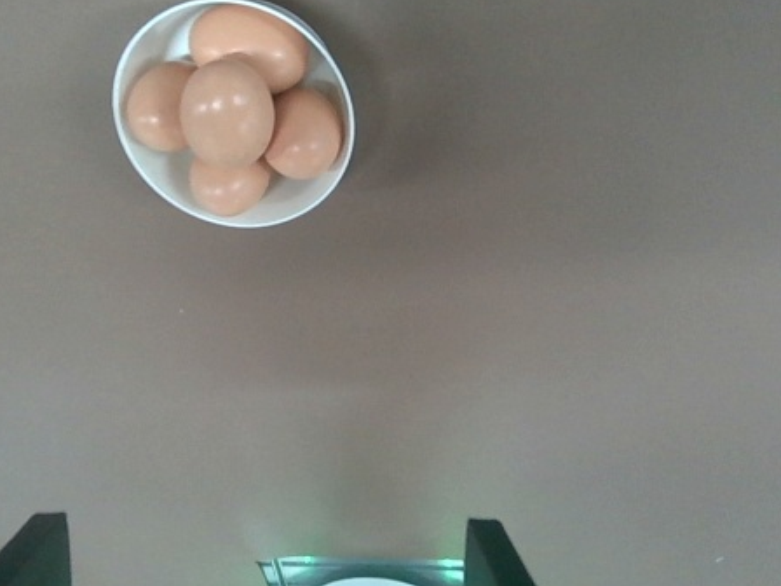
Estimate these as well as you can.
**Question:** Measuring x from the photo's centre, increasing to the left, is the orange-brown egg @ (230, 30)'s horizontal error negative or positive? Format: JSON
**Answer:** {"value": "positive"}

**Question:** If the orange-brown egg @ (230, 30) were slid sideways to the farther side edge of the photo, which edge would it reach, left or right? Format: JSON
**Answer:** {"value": "right"}

